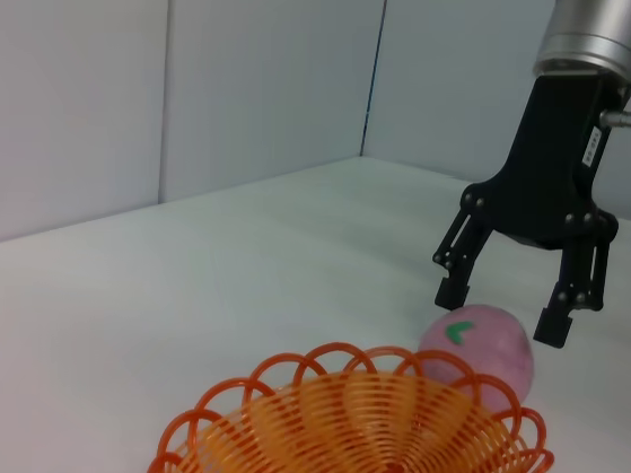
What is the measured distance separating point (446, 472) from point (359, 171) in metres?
0.566

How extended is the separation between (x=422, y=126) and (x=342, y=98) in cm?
11.6

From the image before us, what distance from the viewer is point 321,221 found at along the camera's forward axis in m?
0.641

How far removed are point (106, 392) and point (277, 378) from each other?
89mm

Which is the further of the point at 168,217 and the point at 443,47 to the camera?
the point at 443,47

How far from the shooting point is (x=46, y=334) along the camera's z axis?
15.34 inches

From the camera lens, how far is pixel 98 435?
31.4 centimetres

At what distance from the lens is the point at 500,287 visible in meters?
0.541

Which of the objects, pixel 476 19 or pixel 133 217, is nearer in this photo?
pixel 133 217

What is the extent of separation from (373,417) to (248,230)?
11.40 inches

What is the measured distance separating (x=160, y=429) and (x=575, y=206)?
234 millimetres

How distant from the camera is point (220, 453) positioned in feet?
0.946

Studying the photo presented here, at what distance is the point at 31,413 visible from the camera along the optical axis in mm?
322

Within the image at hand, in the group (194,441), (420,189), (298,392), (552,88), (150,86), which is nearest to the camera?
(194,441)

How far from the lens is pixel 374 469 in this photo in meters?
0.310

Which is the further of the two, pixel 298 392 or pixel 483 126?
pixel 483 126

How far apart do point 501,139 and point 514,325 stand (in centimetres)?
50.0

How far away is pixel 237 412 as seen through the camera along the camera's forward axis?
0.301m

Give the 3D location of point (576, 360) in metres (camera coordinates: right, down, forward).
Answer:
(0.165, 0.079, 0.440)

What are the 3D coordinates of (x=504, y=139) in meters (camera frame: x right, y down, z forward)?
(0.228, -0.118, 0.836)

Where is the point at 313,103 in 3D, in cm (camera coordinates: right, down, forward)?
(-0.3, -15.2, 78.4)

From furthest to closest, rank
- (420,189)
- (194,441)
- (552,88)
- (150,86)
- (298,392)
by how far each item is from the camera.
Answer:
(420,189) → (150,86) → (552,88) → (298,392) → (194,441)

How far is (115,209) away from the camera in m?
0.584
